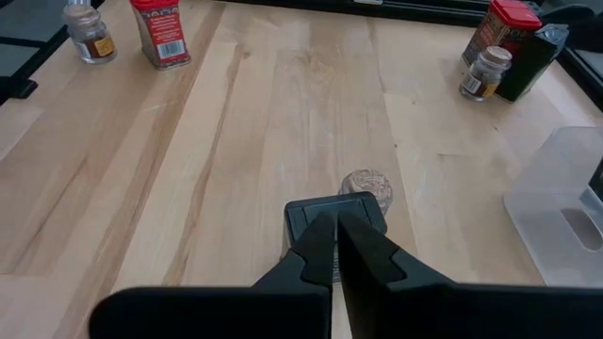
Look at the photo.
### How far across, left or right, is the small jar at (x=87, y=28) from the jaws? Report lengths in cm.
left 26.2 centimeters

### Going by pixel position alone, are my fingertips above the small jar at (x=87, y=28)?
no

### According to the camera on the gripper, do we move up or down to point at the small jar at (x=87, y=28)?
up

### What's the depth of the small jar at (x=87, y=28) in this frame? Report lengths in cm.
34.9 centimeters

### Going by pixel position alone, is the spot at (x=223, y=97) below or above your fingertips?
above

